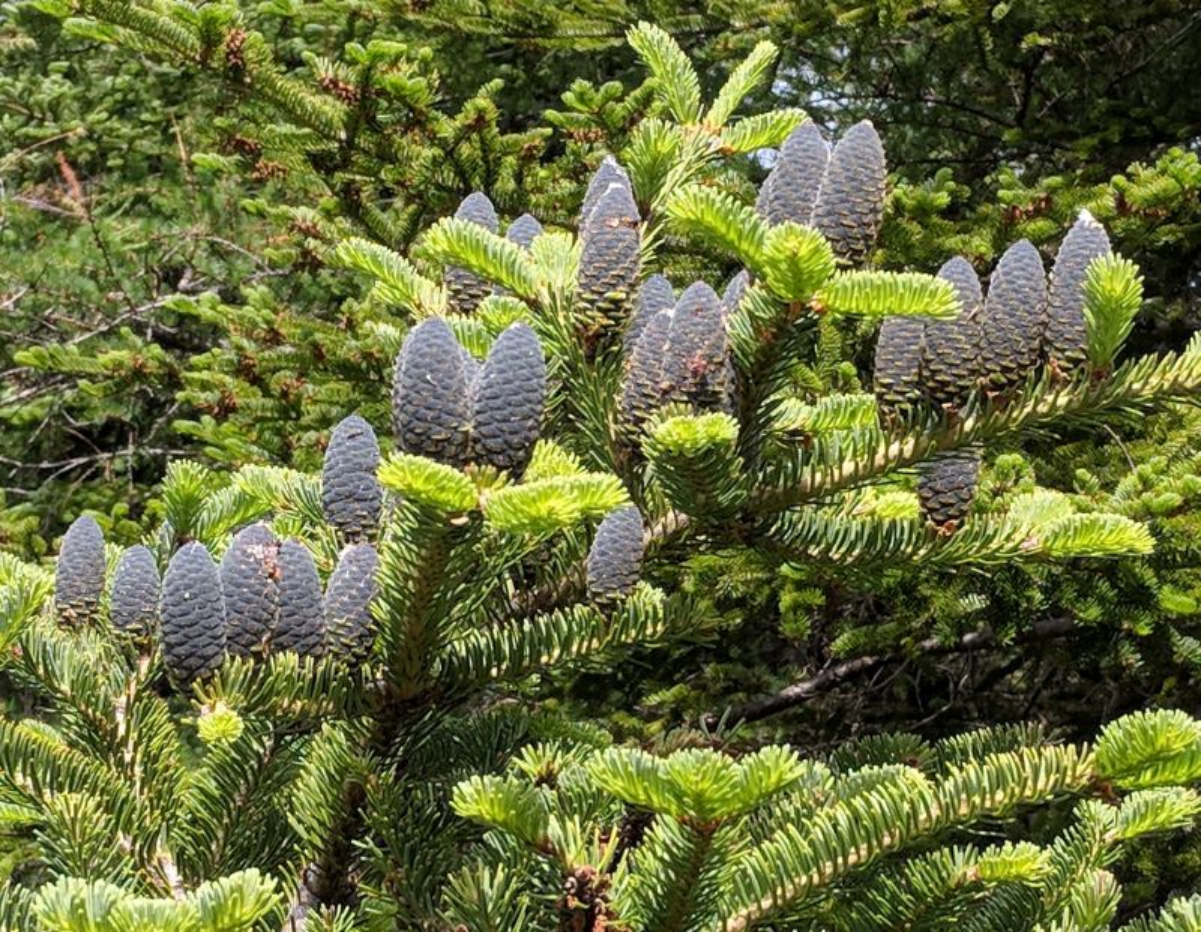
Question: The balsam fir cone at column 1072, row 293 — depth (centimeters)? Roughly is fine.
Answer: The balsam fir cone at column 1072, row 293 sits about 78 cm away.

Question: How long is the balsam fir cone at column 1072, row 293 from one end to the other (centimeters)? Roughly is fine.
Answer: I'd put the balsam fir cone at column 1072, row 293 at 6 cm.

